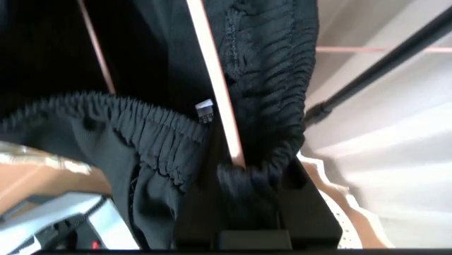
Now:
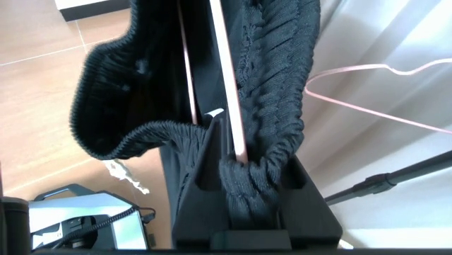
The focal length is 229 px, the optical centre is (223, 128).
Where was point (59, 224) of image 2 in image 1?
[33, 237]
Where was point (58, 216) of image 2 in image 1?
[28, 230]
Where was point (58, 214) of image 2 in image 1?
[26, 229]
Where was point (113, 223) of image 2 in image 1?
[88, 218]
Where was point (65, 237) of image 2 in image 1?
[45, 247]
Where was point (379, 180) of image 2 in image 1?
[316, 112]
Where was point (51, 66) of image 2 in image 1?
out of view
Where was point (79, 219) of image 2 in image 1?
[52, 226]
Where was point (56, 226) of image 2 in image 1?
[30, 240]
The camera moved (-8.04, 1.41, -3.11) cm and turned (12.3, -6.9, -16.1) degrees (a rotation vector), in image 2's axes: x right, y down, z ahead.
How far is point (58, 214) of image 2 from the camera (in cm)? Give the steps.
In image 1: (26, 229)
Lens distortion: small
Corrected for the turn = (26, 229) rotated by (-12.3, 6.9, 16.1) degrees = (28, 222)
Parallax in x = 28 − 58 = -30 px
Pixels from centre = 28 − 223 = -195 px
Depth = (focal length × move right − pixels from centre × move ahead) / parallax = (229 × (-8.04) − (-195) × (-3.11)) / (-30) = (-1841.16 − 606.45) / (-30) = -2447.61 / (-30) = 81.6 cm
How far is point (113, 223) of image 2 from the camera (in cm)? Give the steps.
In image 1: (88, 218)
Lens distortion: small
Corrected for the turn = (88, 218) rotated by (-12.3, 6.9, 16.1) degrees = (86, 231)
Parallax in x = 86 − 113 = -27 px
Pixels from centre = 86 − 223 = -137 px
Depth = (focal length × move right − pixels from centre × move ahead) / parallax = (229 × (-8.04) − (-137) × (-3.11)) / (-27) = (-1841.16 − 426.07) / (-27) = -2267.23 / (-27) = 84.0 cm
